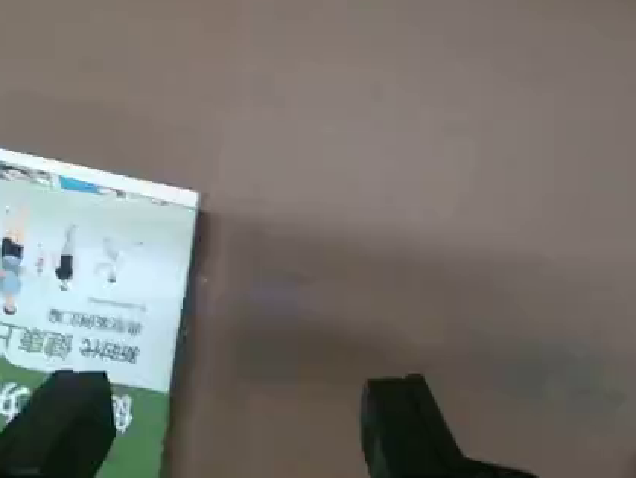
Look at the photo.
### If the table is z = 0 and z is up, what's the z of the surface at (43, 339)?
31 millimetres.

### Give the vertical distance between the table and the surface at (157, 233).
29 millimetres.

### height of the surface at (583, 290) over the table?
0 millimetres.

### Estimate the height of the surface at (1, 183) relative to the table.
31 millimetres.

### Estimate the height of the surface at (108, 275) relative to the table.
29 millimetres.

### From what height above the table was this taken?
424 millimetres.

